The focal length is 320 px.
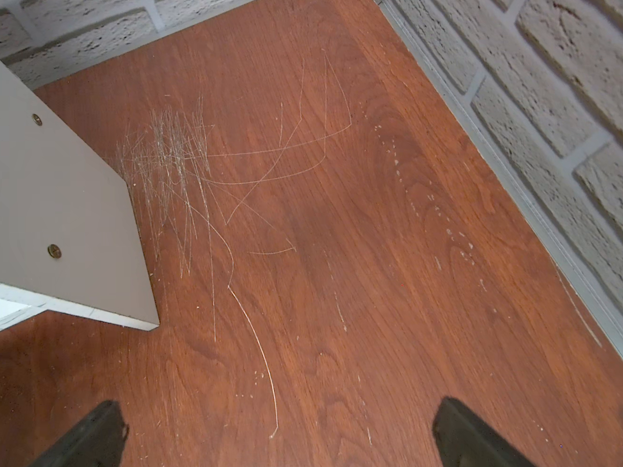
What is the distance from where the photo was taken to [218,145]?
1.059ft

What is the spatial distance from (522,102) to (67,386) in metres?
0.460

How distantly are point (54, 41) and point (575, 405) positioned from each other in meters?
0.622

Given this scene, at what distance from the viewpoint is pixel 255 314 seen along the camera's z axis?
260 mm

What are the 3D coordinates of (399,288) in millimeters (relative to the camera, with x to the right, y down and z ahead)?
(70, 42, 266)

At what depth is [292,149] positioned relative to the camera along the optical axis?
12.52 inches

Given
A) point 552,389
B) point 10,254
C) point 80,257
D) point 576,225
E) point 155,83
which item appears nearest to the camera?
point 10,254

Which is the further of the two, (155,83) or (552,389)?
(155,83)

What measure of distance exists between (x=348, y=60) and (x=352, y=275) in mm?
227

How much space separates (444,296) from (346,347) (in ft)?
0.286

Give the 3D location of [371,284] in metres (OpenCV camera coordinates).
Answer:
(0.048, 0.040, 0.268)

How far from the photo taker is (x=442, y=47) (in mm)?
385

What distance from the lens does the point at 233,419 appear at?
23.4 centimetres

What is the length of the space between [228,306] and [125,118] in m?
0.239

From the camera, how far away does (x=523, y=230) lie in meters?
0.282

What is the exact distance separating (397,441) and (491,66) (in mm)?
326

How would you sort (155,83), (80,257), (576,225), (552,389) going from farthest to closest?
(155,83) > (576,225) > (552,389) > (80,257)

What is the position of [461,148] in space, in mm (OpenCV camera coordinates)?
(138, -74, 313)

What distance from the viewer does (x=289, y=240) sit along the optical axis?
11.15 inches

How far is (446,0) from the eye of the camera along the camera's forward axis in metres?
0.355

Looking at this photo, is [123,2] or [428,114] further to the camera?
[123,2]

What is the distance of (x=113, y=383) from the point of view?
0.800 feet

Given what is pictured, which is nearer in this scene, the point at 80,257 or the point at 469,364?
the point at 80,257
